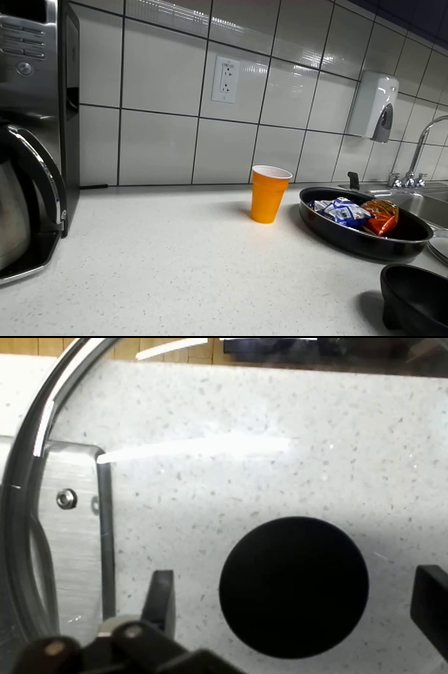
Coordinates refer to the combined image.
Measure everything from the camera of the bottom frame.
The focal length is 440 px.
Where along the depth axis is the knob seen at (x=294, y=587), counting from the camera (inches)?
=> approximately 6.6 in
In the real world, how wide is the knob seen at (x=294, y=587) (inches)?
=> approximately 2.2 in
